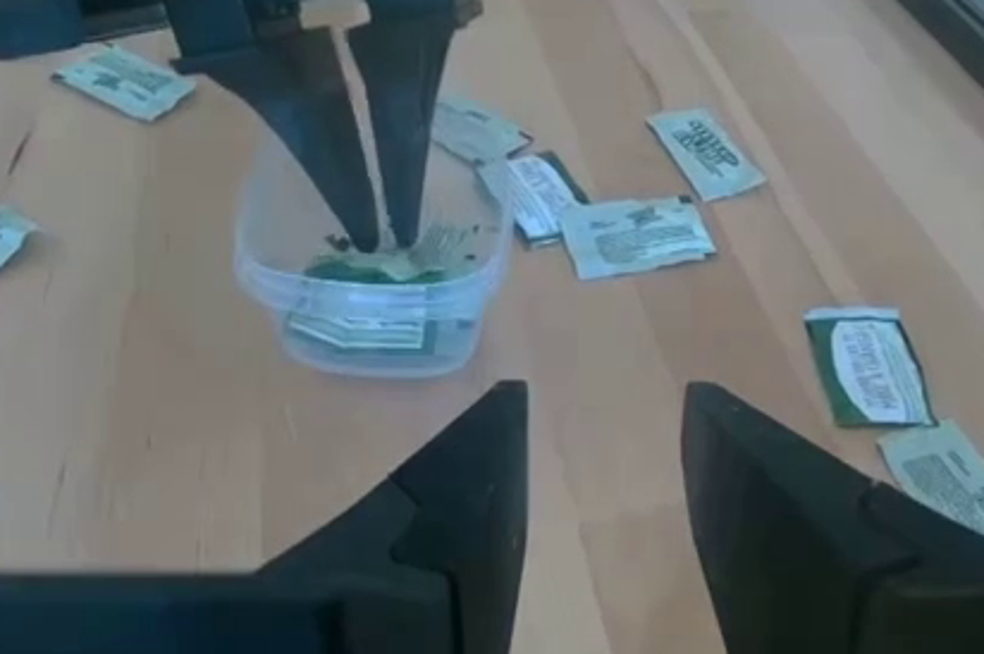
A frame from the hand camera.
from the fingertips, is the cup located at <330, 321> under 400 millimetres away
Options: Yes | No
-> Yes
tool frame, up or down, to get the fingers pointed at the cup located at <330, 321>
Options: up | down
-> down
